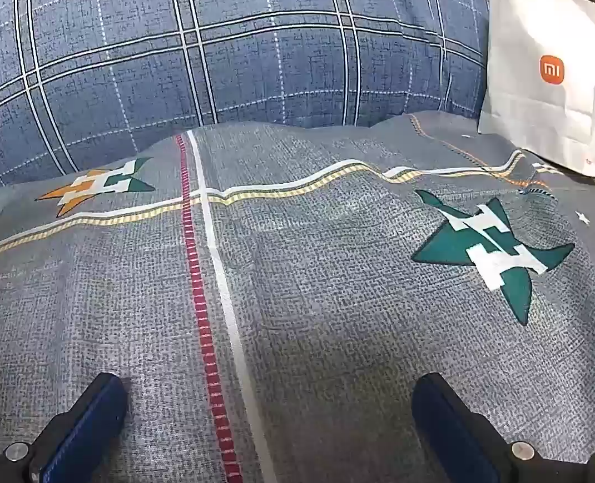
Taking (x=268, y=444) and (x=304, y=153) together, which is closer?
(x=268, y=444)

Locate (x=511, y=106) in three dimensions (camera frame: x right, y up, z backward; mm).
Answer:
(259, 167, -333)

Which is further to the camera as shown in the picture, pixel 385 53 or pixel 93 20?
pixel 385 53

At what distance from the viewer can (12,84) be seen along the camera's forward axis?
0.213m

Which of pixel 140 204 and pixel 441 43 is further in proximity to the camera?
pixel 441 43

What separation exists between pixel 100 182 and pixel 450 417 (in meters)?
0.250

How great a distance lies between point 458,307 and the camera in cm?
12.2

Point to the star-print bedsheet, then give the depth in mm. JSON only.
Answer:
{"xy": [317, 303], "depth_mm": 126}

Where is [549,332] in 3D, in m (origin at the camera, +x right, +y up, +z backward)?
(0.105, -0.033, -0.110)

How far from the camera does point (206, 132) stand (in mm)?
267

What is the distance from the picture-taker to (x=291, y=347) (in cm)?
11.2

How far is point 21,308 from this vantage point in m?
0.123

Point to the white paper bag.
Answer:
(550, 75)

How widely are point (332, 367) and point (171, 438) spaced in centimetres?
5.7

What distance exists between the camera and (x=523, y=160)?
225 millimetres

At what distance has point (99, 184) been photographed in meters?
0.218

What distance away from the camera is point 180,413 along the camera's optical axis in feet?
0.309

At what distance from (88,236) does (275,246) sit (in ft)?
0.347

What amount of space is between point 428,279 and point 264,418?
0.083 meters
